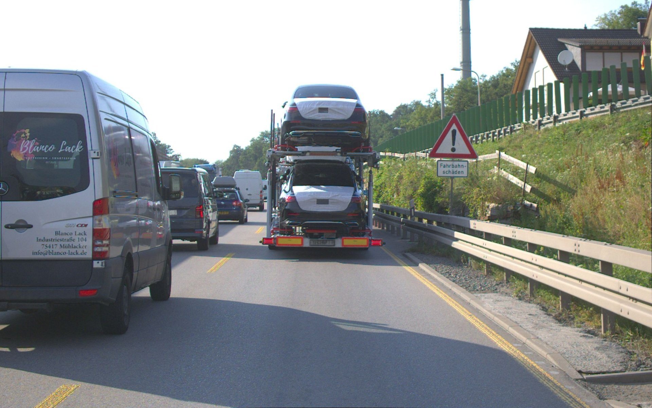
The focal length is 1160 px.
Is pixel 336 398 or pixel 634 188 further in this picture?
pixel 634 188

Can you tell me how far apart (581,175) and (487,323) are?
1711 centimetres

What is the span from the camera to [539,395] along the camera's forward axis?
8.58 m

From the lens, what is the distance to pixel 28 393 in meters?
8.50

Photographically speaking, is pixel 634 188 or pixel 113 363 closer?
pixel 113 363

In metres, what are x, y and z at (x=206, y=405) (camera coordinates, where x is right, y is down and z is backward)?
(-0.84, 1.45, -8.28)

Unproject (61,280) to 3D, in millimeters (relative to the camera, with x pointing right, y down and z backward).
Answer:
(-2305, 702, -10240)

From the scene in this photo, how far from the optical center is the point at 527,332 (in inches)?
466

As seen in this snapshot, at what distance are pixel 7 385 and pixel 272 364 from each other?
233 cm

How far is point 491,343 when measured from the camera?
1141 centimetres

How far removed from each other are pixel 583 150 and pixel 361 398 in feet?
97.5

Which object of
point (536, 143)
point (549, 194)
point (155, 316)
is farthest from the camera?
point (536, 143)

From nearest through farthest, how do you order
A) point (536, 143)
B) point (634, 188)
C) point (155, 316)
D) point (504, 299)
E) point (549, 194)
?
point (155, 316), point (504, 299), point (634, 188), point (549, 194), point (536, 143)

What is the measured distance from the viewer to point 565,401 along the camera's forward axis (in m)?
8.38

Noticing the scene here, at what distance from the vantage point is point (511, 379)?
937cm

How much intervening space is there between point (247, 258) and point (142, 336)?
12.8m

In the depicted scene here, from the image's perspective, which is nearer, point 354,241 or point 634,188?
point 634,188

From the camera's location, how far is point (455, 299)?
15851mm

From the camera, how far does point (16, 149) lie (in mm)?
10251

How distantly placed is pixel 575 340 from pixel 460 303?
429 cm

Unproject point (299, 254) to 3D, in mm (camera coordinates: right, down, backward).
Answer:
(-547, 1217, -26287)

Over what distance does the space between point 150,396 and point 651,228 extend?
1393cm

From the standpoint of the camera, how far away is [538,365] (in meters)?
10.1
